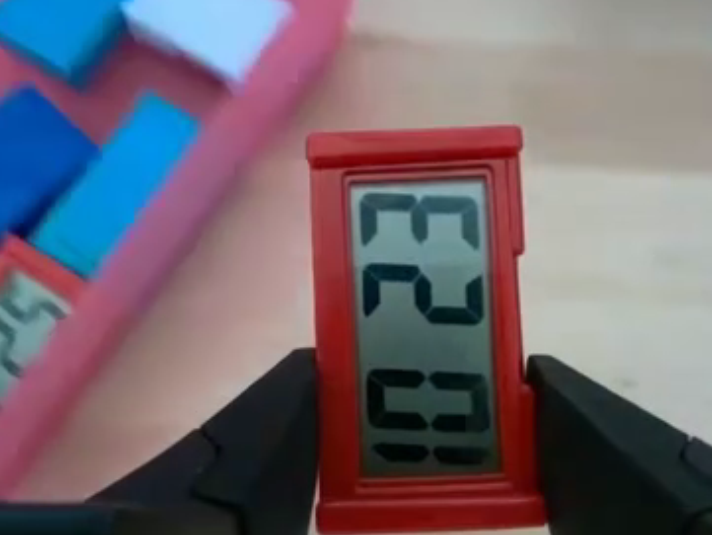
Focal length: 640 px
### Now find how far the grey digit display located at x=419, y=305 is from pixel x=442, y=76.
15.5 cm.

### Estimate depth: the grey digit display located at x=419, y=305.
9.9 cm.

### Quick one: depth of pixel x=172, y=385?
20.1 cm.

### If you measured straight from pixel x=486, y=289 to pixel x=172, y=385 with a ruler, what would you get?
13.3 cm.

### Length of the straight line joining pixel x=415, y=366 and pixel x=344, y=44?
17.2 cm.

